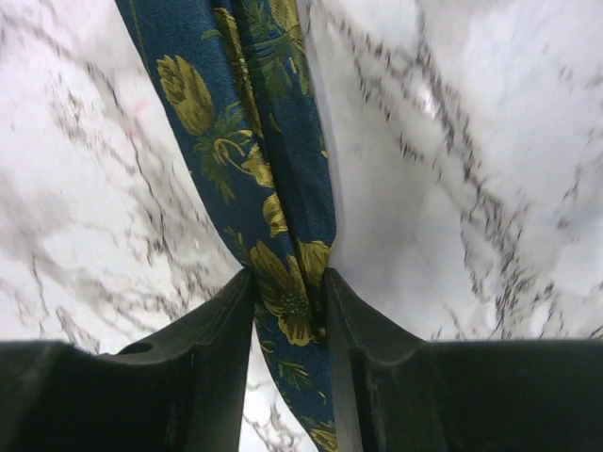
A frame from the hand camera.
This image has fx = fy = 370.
nearer of the spot at (255, 108) and the spot at (400, 303) - the spot at (255, 108)
Euclidean distance the spot at (244, 319) to the spot at (400, 303) - 76 mm
dist the spot at (491, 313) to the spot at (551, 170) - 61 mm
the spot at (491, 313) depth value - 148 mm
